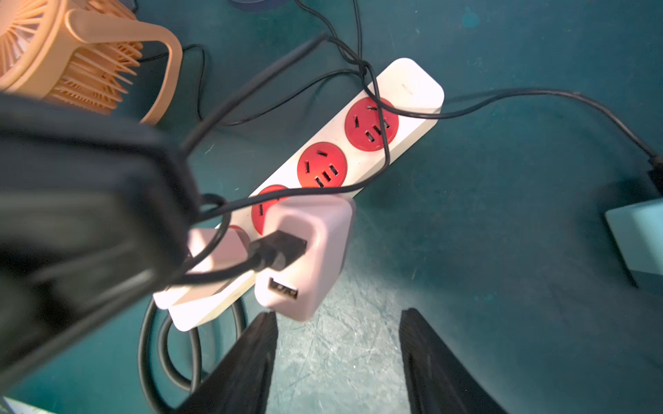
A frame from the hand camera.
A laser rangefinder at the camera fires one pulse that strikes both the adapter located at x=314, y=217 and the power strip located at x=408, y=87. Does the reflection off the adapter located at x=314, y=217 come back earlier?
Yes
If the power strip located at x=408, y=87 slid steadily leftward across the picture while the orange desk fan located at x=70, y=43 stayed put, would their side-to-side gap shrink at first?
Yes
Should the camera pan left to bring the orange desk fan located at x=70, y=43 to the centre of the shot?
Yes
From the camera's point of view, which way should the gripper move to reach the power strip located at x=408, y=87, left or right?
Right
